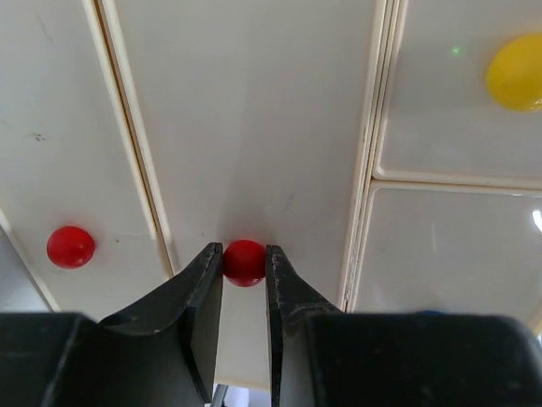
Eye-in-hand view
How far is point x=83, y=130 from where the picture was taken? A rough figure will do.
13 centimeters

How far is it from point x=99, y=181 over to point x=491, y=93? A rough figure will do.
13 centimeters

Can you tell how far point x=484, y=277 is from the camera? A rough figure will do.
15 centimeters

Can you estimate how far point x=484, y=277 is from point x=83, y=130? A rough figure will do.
16 centimeters

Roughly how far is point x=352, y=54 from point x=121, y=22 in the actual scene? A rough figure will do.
7 centimeters

